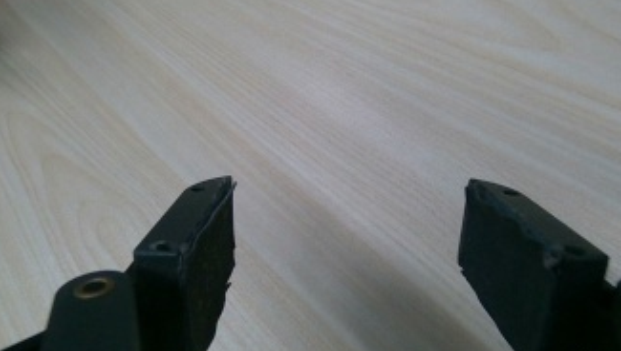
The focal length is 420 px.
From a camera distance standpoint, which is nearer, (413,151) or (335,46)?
(413,151)

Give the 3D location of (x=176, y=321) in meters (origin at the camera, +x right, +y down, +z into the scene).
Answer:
(-0.022, 0.024, 0.068)

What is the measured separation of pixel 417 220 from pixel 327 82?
0.069 meters

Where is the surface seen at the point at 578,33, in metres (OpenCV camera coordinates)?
(0.100, -0.053, 0.155)

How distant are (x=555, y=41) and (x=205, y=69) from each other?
0.476 feet

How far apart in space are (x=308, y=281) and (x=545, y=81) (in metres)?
0.111

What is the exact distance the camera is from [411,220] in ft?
0.459

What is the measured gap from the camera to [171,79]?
0.195 m

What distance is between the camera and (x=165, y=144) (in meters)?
0.179

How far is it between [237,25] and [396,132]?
98 mm

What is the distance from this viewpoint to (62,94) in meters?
0.209

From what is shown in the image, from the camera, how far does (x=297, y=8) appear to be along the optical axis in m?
0.194

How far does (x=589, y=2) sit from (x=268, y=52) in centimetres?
12.9

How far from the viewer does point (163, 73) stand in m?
0.198

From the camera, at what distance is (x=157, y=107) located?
18.9 centimetres

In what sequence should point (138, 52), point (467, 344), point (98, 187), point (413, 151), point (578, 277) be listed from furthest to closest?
point (138, 52) > point (98, 187) > point (413, 151) > point (467, 344) > point (578, 277)

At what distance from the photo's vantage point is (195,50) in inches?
7.82

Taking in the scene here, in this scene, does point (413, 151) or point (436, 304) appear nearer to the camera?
point (436, 304)

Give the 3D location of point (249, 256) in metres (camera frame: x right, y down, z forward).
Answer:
(-0.022, 0.029, 0.148)

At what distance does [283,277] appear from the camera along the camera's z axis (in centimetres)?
14.2

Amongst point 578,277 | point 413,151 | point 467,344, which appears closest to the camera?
point 578,277

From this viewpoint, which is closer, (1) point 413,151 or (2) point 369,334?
(2) point 369,334

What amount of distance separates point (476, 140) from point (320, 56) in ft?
0.244
